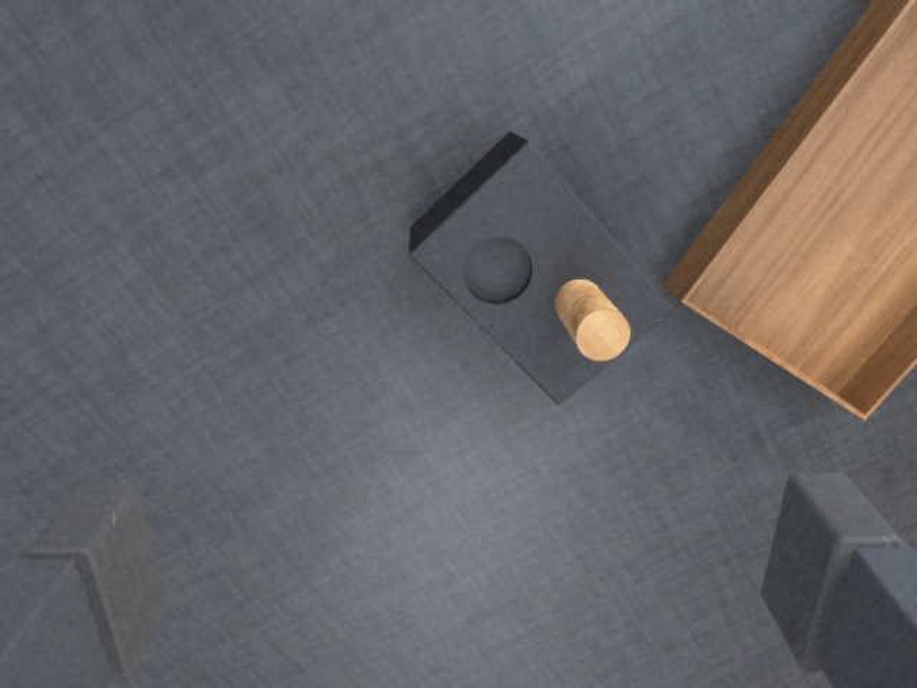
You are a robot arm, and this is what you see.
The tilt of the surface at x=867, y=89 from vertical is 90 deg.
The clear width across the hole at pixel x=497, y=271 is 22 mm.
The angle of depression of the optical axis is 69 deg.
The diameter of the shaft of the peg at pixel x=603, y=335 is 15 mm.
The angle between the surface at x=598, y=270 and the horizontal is 0 deg.
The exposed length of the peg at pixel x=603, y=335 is 31 mm.
